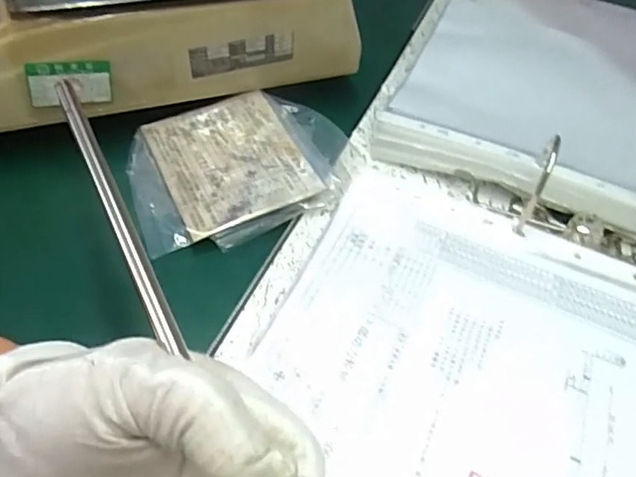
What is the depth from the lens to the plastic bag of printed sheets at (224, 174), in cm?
37.3
